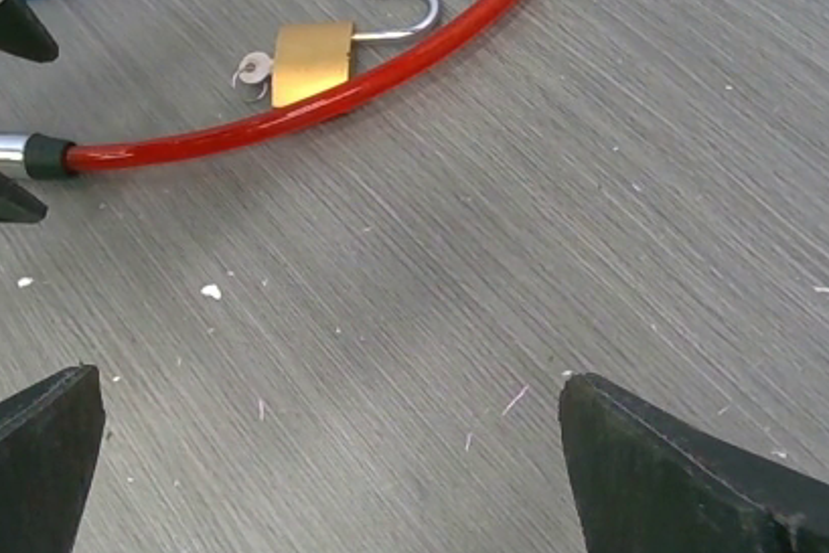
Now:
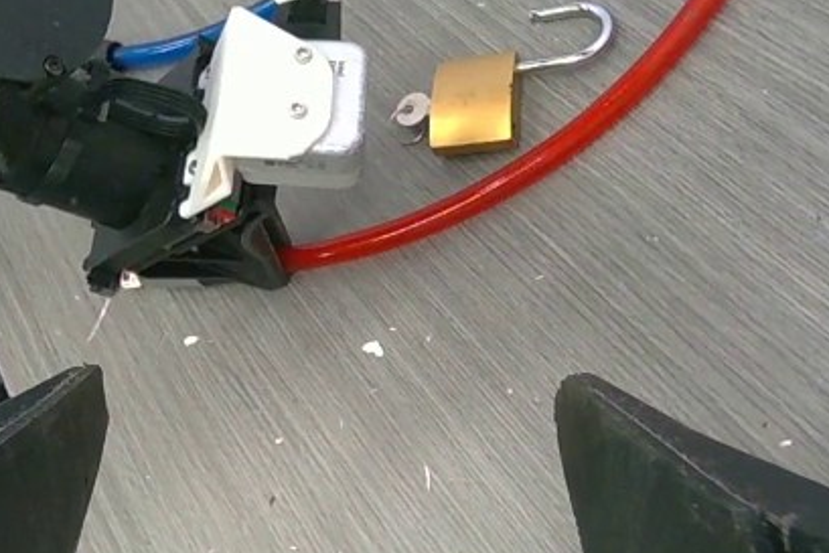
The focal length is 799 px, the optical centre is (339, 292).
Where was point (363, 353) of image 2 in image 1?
[202, 295]
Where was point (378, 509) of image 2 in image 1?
[213, 440]
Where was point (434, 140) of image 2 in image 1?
[276, 100]
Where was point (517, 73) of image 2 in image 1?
[354, 43]
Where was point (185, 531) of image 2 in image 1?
hidden
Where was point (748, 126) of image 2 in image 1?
[548, 105]
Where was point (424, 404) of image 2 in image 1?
[259, 342]
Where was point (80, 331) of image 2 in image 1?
out of view
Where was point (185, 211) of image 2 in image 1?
moved
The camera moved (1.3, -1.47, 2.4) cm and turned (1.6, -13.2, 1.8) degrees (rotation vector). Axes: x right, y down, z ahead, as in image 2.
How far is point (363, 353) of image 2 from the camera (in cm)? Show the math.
Match in image 1: (202, 295)
Lens distortion: small
Without the rotation = (202, 295) rotated by (-1.6, 13.2, -1.8) degrees = (388, 319)
Disparity in y = 319 − 353 = -34 px
Pixels from centre = 319 − 292 = 27 px
Depth = (focal length × move down − pixels from centre × move ahead) ÷ disparity = (799 × (-1.47) − 27 × 2.4) ÷ (-34) = (-1174.53 − 64.8) ÷ (-34) = -1239.33 ÷ (-34) = 36.5 cm
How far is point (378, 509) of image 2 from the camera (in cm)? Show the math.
Match in image 1: (213, 440)
Lens distortion: small
Without the rotation = (213, 440) rotated by (-1.6, 13.2, -1.8) degrees = (403, 463)
Disparity in y = 463 − 509 = -46 px
Pixels from centre = 463 − 292 = 171 px
Depth = (focal length × move down − pixels from centre × move ahead) ÷ disparity = (799 × (-1.47) − 171 × 2.4) ÷ (-46) = (-1174.53 − 410.4) ÷ (-46) = -1584.93 ÷ (-46) = 34.5 cm
